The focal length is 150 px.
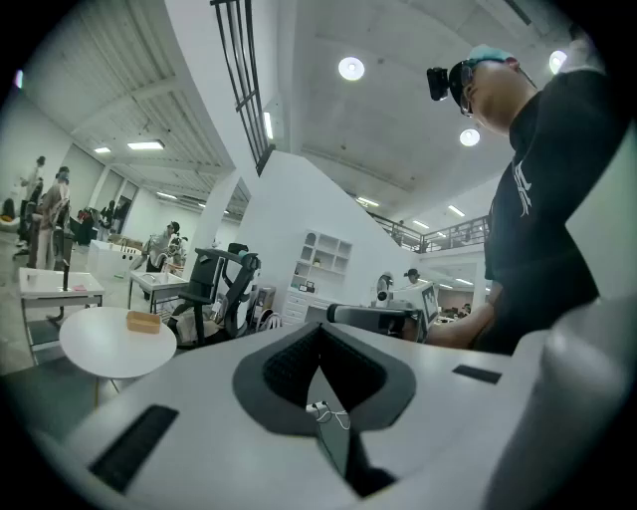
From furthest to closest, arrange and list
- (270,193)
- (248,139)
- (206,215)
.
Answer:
(270,193), (248,139), (206,215)

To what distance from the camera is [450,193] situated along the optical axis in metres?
4.676

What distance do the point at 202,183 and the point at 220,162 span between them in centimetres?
165.0

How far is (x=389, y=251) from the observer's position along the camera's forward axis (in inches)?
126.70

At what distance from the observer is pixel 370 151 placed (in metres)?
4.576

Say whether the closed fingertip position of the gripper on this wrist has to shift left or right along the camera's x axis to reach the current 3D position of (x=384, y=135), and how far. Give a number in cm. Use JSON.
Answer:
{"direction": "right", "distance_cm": 202.2}

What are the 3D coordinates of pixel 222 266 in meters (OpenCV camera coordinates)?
(-1.028, 0.148, 1.435)

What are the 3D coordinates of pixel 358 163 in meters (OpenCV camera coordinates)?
(1.570, -3.516, 5.340)

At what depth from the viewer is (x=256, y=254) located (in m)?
1.288

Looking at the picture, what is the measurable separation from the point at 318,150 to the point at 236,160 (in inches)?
171.45

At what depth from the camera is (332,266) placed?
2.797 meters

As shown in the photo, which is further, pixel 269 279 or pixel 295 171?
pixel 295 171

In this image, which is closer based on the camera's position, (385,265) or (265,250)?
(265,250)

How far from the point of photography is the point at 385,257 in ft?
10.395

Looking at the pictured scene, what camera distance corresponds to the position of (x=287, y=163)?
3117 mm

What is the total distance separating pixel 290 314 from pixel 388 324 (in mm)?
2260

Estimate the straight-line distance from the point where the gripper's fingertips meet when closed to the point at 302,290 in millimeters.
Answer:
2600

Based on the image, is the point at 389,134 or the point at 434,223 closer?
the point at 389,134

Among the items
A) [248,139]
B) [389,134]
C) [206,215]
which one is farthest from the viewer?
[389,134]

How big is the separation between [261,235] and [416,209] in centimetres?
694.4

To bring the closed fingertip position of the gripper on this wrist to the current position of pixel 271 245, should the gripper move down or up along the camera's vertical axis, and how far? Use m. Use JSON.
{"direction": "up", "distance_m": 0.186}

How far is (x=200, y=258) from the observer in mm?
1371

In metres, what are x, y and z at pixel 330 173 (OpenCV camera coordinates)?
(0.527, -3.517, 6.237)

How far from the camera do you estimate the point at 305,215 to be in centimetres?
294.2

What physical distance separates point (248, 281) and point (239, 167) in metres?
2.011

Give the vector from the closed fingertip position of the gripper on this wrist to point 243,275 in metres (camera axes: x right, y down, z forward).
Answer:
(-0.686, 0.152, 1.143)

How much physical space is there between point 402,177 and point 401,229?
2.117 metres
